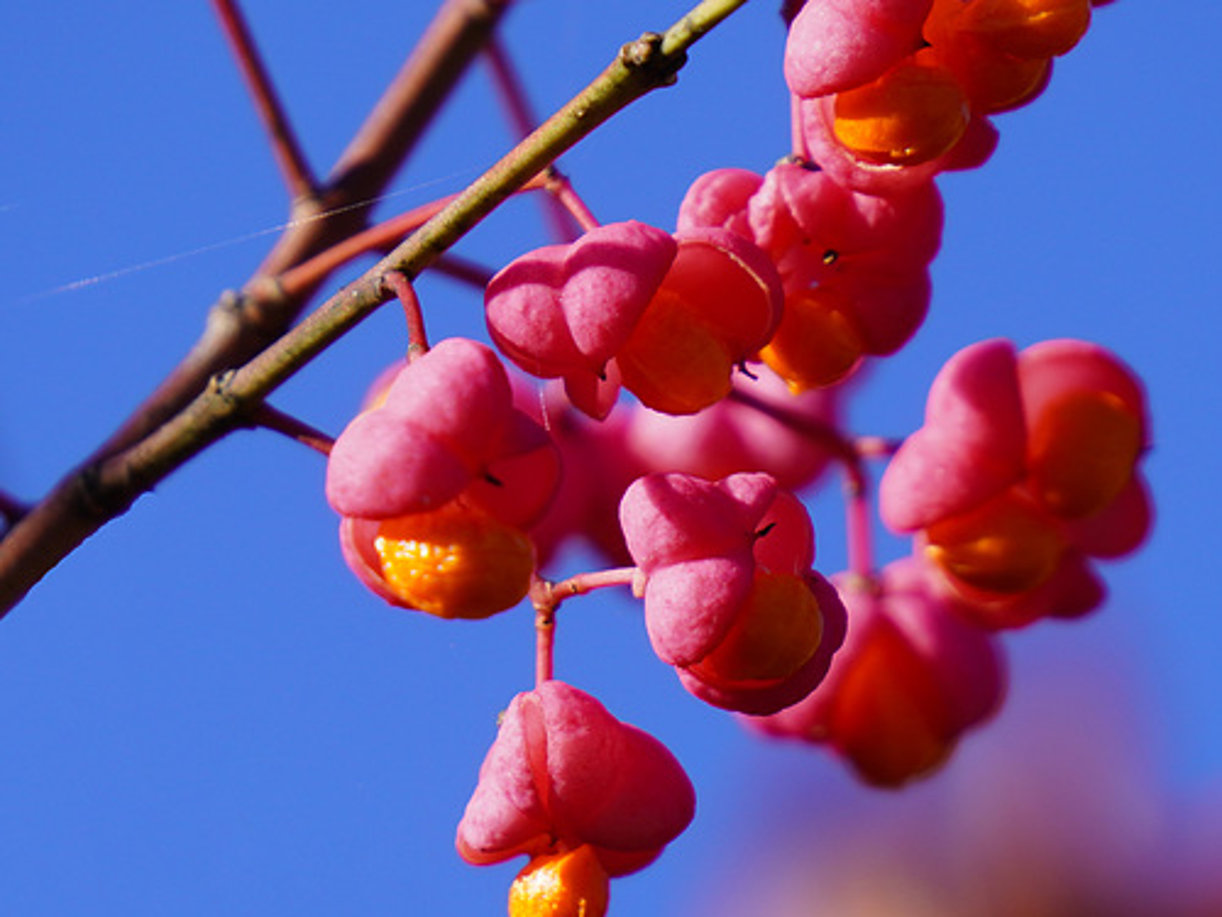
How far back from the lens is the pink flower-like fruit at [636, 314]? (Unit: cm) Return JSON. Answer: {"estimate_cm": 12.8}
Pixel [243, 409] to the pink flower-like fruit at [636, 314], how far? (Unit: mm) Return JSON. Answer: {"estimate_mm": 19}
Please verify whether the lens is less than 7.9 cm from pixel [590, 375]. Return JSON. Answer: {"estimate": false}
